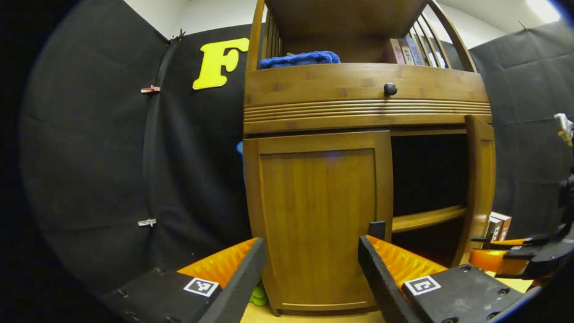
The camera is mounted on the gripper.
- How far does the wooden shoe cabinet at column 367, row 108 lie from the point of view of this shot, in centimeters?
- I'd say 32.1 cm.
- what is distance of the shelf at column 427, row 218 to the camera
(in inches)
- The depth is 13.3 in.
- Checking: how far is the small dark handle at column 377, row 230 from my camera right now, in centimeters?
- I'd estimate 30.1 cm.
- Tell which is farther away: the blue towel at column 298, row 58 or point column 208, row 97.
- Point column 208, row 97 is more distant.
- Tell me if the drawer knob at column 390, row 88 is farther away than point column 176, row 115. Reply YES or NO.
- NO
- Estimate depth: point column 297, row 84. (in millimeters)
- About 345 mm.
